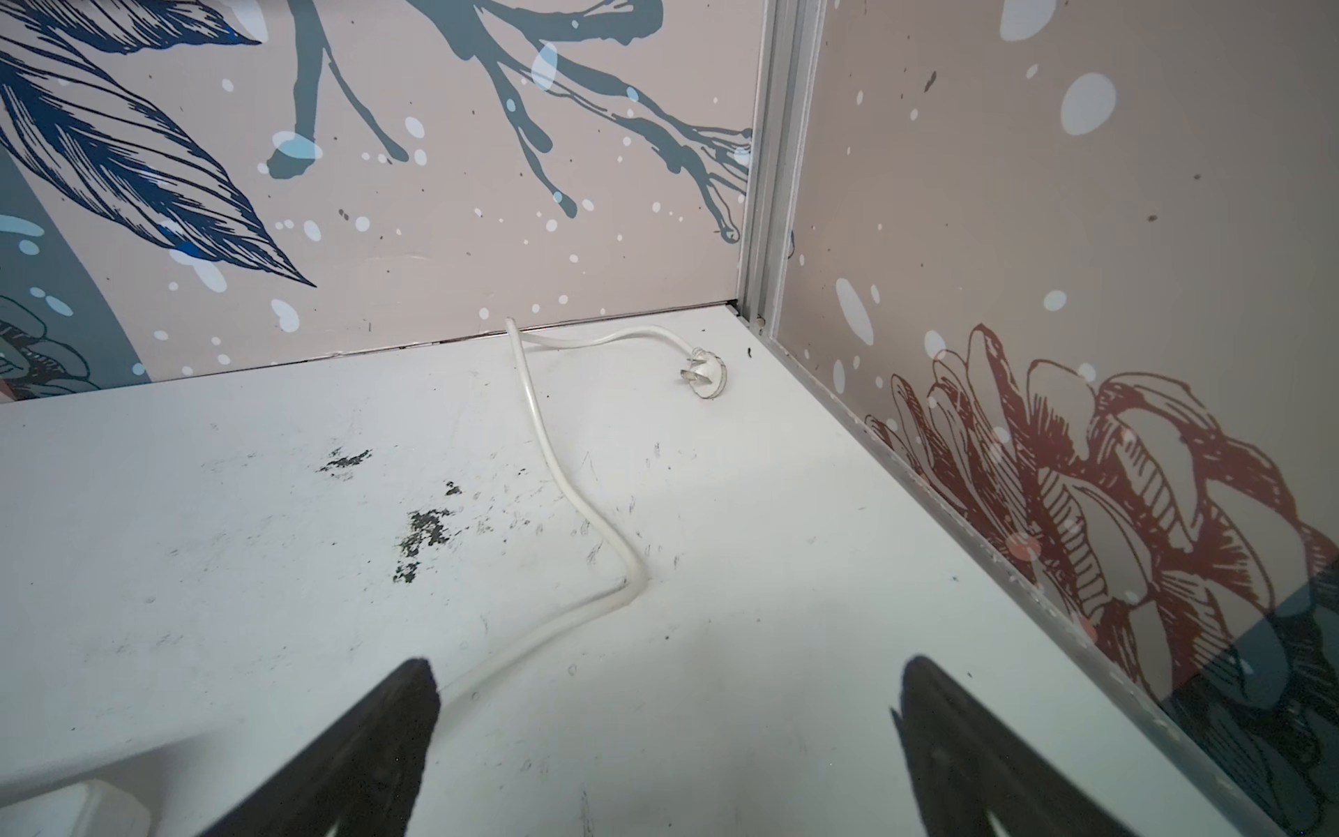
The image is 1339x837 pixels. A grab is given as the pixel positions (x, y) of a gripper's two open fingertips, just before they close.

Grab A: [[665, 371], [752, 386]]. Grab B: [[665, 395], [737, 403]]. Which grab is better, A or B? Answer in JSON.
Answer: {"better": "A", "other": "misses"}

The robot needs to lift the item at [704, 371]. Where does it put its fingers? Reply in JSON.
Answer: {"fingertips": [[669, 375], [736, 379]]}

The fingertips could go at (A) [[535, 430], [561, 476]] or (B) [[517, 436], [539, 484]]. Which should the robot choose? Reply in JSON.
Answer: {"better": "A", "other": "slips"}

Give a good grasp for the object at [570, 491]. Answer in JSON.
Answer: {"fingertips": [[527, 465], [570, 455]]}

